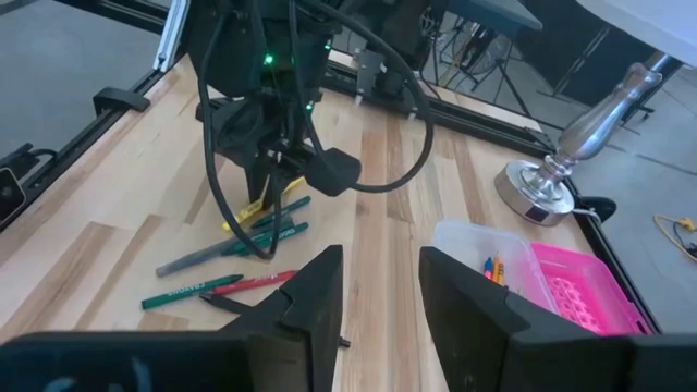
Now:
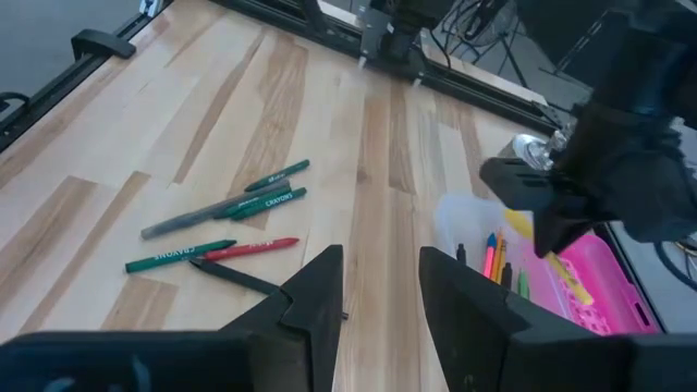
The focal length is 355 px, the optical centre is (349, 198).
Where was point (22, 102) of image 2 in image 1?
[50, 157]
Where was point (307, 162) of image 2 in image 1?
[308, 198]
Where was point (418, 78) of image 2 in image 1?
[412, 113]
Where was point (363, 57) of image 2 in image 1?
[359, 95]
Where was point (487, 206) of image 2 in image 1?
[483, 231]
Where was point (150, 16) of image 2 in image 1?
[163, 71]
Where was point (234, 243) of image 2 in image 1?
[241, 277]
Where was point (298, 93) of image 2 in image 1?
hidden
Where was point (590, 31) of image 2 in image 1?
[586, 52]
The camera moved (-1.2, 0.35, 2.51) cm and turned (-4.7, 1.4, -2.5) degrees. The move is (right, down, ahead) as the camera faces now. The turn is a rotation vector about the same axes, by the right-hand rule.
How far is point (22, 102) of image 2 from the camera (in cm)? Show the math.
In image 1: (50, 157)
Lens distortion: small
Corrected for the turn = (50, 157) rotated by (4.7, -1.4, 2.5) degrees = (33, 112)
Shift in x = 33 - 22 = 11 px
Pixels from centre = 33 - 349 = -316 px
Depth = (focal length * move right - pixels from centre * move ahead) / shift = (355 * (-1.2) - (-316) * 2.51) / 11 = (-426 - (-793.16)) / 11 = 367.16 / 11 = 33.4 cm
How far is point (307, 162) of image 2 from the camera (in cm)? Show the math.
In image 1: (308, 198)
Lens distortion: small
Corrected for the turn = (308, 198) rotated by (4.7, -1.4, 2.5) degrees = (300, 167)
Shift in x = 300 - 307 = -7 px, too small to triangulate
Depth by eye ~ 41.8 cm
